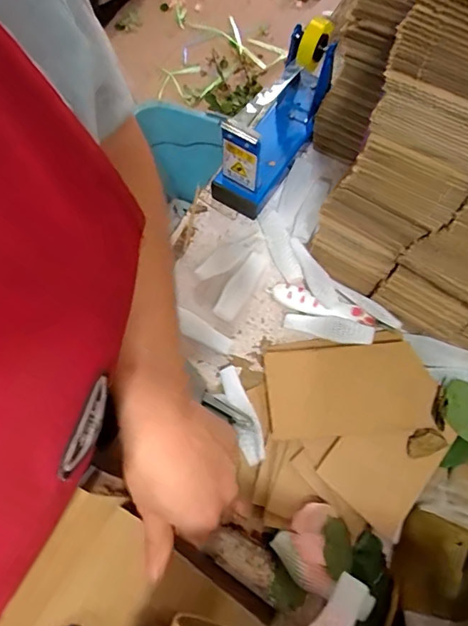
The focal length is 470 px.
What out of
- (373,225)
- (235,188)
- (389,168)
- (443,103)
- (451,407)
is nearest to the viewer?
(443,103)

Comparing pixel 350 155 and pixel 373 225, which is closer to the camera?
pixel 373 225

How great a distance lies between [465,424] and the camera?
432 mm

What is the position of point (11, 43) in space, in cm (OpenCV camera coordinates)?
(-7.4, -8.9, 15.1)

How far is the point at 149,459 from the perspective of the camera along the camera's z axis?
308 mm

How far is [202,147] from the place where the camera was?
4.308 feet

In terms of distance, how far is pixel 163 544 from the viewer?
0.338 m

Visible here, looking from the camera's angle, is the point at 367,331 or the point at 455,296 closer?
the point at 455,296

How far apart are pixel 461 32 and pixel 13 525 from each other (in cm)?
29.6

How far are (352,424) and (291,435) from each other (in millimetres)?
54

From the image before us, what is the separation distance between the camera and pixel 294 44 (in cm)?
49.8

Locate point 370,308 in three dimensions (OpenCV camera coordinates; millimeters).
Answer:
(139, -5, 476)

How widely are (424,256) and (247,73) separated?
1862mm

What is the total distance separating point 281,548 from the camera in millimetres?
399

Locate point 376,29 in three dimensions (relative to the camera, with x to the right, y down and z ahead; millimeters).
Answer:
(127, -252, 402)

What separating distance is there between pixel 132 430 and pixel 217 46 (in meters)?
2.158

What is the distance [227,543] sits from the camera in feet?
1.373

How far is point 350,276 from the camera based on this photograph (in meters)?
0.476

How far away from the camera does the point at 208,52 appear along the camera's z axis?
2040 mm

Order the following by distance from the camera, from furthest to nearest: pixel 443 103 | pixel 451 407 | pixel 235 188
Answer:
pixel 235 188
pixel 451 407
pixel 443 103

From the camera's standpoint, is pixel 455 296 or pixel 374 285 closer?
pixel 455 296

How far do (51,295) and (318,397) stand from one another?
0.980ft

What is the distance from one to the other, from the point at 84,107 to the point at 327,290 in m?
0.343
